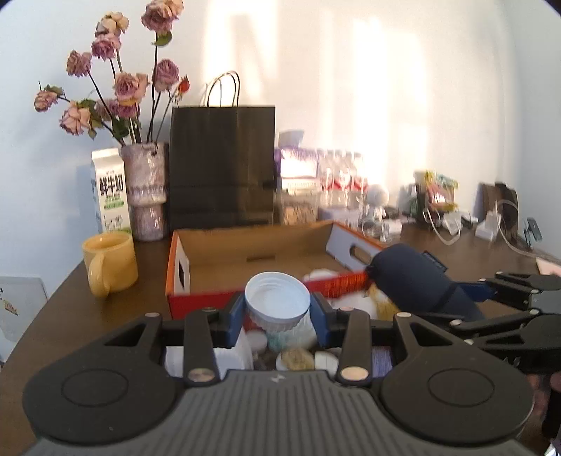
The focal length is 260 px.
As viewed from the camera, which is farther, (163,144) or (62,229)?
(62,229)

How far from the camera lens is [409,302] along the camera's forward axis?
18.0 centimetres

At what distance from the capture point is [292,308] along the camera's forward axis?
13.2 cm

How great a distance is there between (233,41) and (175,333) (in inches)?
30.42

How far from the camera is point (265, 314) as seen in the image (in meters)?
0.127

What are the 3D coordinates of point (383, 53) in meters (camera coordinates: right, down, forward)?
(0.367, -0.629, 0.701)

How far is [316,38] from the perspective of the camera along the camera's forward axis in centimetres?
63.9

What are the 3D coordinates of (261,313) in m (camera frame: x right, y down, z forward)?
(-0.008, 0.040, 0.128)

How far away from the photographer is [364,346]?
73 millimetres

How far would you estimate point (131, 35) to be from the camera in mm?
497

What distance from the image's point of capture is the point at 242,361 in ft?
0.670

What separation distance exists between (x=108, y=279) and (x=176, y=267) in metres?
0.131

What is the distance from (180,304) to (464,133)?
4.074 ft

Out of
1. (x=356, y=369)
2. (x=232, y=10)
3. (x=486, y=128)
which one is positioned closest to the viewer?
(x=356, y=369)

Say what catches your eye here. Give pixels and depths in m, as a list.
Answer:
- cardboard box (245, 253): 0.507 m
- white-lidded jar (277, 305): 0.134 m
- wooden table (63, 309): 0.295 m

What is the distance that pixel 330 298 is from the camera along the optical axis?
1.023ft

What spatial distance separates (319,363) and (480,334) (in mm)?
163

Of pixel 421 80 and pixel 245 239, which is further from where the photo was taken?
pixel 421 80
